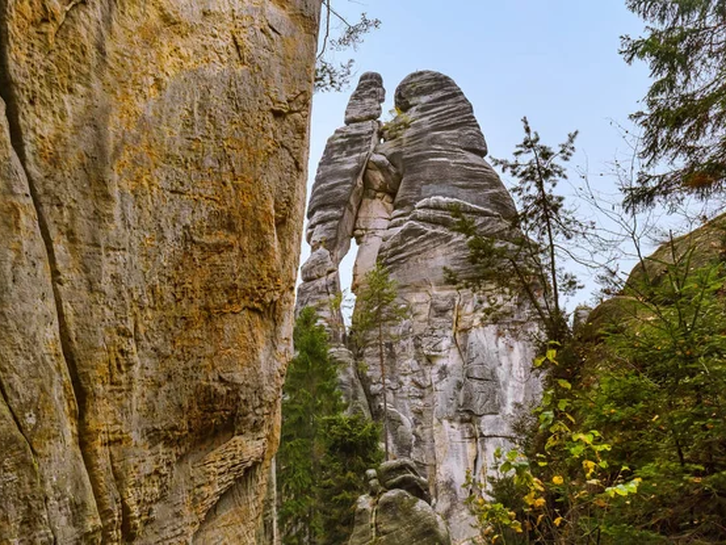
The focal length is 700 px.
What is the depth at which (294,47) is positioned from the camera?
451 cm

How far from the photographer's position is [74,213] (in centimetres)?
315

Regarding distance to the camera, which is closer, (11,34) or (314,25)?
(11,34)

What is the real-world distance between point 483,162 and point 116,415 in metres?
29.1

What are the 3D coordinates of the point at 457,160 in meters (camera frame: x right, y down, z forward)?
(4.17, -4.92, 30.80)

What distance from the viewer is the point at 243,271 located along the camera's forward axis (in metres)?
3.97

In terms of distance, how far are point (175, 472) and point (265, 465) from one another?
0.88 metres

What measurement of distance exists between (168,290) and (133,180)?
0.58 m

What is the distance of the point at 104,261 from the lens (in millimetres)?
3253

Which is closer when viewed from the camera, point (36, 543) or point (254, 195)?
point (36, 543)

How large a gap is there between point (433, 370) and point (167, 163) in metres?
23.8

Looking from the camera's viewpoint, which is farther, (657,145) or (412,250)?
(412,250)

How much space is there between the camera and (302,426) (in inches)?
822

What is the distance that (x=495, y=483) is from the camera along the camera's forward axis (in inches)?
523

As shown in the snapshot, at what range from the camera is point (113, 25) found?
11.4 ft

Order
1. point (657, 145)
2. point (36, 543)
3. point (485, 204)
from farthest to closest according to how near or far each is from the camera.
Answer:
point (485, 204)
point (657, 145)
point (36, 543)

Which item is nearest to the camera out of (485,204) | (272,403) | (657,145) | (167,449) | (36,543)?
(36,543)

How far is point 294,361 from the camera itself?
21.4 metres

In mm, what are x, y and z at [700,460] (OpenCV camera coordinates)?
(2084, 1160, 4338)

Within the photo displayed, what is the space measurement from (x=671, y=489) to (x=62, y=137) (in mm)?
3821

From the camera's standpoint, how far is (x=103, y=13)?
11.2 ft

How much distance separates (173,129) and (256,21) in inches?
40.2

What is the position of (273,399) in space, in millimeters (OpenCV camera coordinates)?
(-550, 784, 4286)
